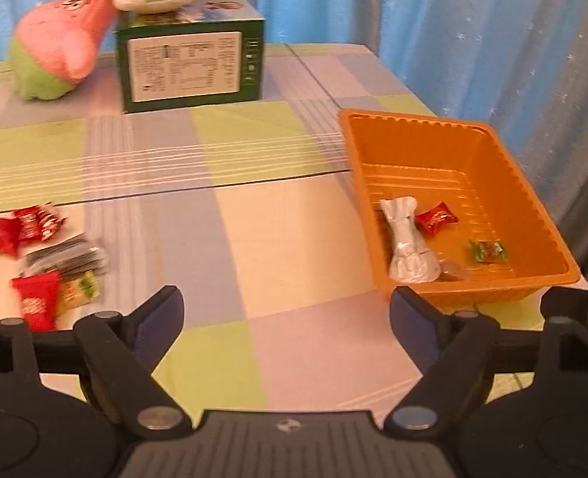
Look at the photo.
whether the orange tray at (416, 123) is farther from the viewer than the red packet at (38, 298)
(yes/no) yes
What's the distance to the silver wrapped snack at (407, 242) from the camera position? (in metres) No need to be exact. Somewhere near 0.43 metres.
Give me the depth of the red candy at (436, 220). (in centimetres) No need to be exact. Looks like 46 centimetres.
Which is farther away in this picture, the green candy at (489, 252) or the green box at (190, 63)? The green box is more distant.
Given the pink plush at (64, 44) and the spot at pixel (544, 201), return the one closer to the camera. I'd say the pink plush at (64, 44).
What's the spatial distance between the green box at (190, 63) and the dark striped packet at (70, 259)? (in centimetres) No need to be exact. It's about 32 centimetres.
